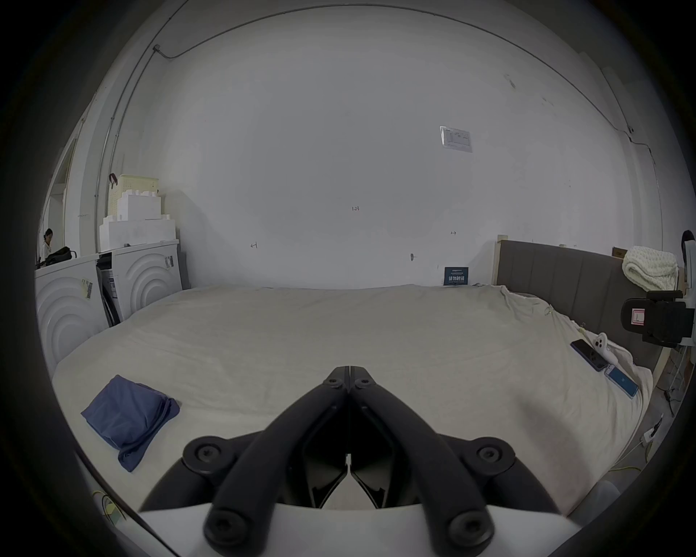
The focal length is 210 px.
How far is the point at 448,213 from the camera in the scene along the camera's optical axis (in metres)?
1.127

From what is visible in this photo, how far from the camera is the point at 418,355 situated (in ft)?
1.625

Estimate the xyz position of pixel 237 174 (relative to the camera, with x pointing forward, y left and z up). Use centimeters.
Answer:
(110.5, 72.5, 68.3)

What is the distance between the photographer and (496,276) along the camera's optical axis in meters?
1.112

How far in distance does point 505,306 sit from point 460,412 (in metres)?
0.672

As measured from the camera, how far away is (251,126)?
1.027m

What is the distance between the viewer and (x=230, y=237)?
3.939ft

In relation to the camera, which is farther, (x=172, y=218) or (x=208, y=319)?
(x=172, y=218)

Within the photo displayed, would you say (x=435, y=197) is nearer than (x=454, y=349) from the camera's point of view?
No

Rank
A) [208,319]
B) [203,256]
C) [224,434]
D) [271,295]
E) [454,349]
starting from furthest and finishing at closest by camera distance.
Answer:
1. [203,256]
2. [271,295]
3. [208,319]
4. [454,349]
5. [224,434]

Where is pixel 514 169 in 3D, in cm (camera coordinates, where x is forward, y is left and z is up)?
(101.6, -119.5, 78.9)

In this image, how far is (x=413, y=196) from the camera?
3.664ft

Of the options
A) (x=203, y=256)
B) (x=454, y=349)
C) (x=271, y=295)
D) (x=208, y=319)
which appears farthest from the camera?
(x=203, y=256)

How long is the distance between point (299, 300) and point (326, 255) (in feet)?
1.201

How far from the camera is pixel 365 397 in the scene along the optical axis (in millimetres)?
79

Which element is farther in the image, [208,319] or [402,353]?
[208,319]

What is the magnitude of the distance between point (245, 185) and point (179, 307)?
83.0cm

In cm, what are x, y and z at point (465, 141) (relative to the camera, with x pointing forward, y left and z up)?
(100.8, -77.0, 90.7)

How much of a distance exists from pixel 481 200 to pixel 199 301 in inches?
69.26

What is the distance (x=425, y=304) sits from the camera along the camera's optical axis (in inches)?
33.94

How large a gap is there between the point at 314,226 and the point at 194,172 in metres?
1.055

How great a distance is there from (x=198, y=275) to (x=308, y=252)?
35.00 inches

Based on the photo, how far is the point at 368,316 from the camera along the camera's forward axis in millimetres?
762
